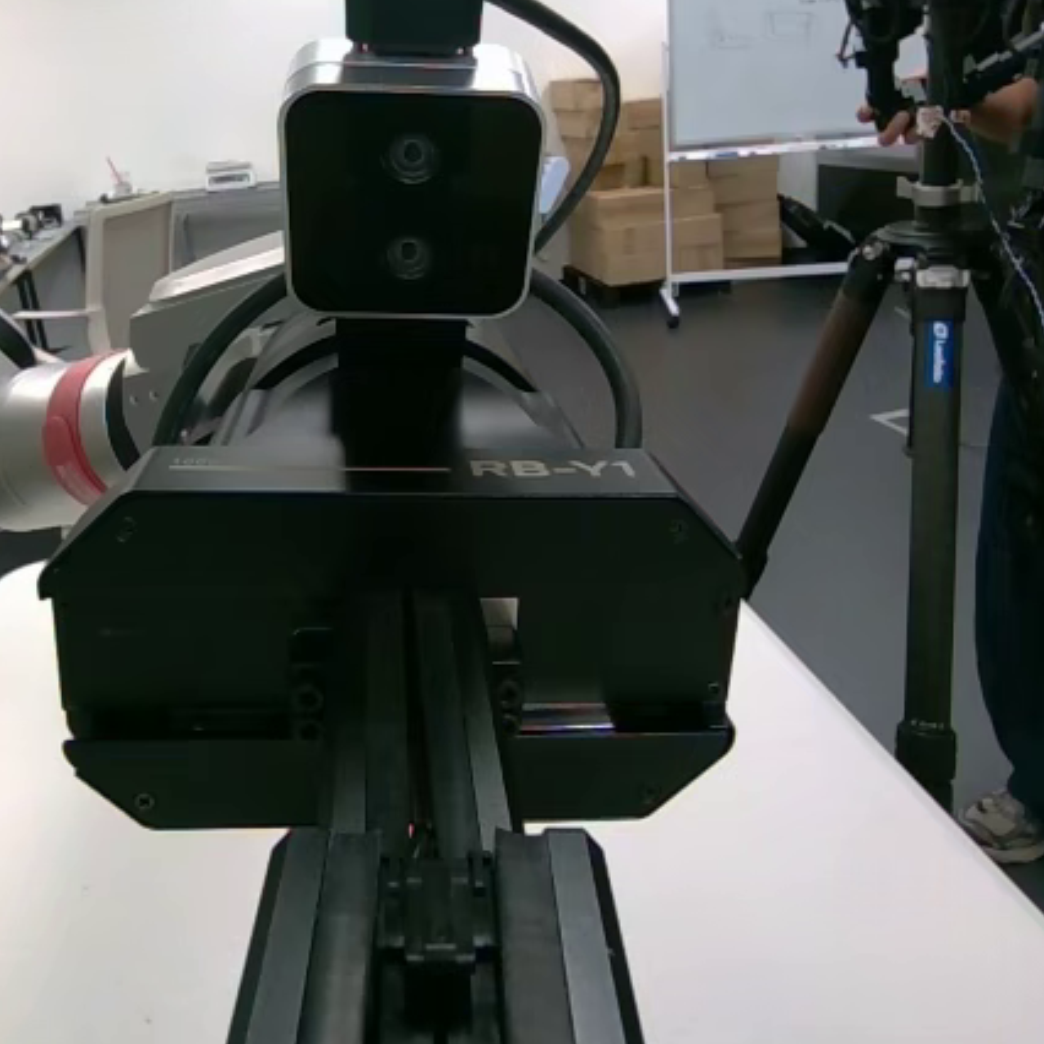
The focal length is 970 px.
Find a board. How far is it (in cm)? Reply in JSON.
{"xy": [743, 40], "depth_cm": 435.1}
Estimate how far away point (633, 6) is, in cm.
497.7
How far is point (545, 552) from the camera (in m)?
0.16
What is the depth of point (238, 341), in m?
0.25
